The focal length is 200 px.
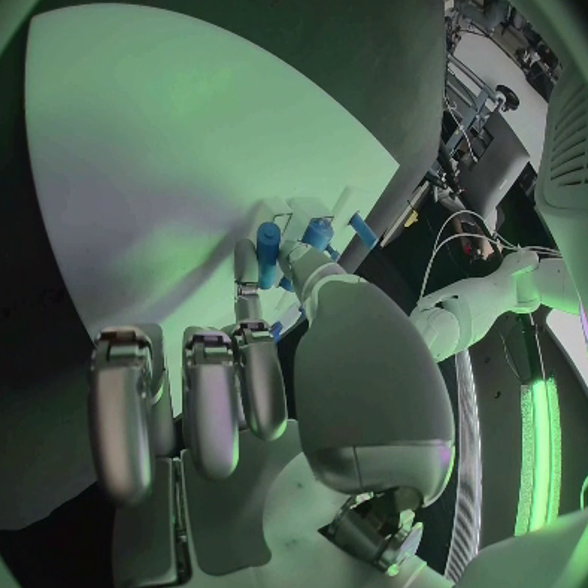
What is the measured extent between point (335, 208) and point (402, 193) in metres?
0.373

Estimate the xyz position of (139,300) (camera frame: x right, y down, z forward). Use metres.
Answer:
(-0.087, 0.002, 0.093)

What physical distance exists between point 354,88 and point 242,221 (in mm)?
105

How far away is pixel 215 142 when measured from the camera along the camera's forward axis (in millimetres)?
73

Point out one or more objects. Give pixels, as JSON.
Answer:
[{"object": "small blue peg", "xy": [269, 255]}]

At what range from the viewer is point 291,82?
0.251ft

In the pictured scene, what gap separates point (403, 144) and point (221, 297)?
0.960ft

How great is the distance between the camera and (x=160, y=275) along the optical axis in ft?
0.315

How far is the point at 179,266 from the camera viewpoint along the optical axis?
104mm

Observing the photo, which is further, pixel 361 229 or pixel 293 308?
pixel 293 308

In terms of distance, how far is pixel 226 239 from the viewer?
0.396 feet

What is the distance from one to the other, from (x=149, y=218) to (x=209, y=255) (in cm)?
4.9

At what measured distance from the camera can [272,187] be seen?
0.394 ft

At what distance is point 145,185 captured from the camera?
6.1 cm

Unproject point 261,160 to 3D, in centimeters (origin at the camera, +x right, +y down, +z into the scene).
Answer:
(-1.7, -5.8, 9.9)

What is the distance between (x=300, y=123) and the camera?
0.099 meters

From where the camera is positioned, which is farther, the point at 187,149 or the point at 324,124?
the point at 324,124

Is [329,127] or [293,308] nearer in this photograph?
[329,127]
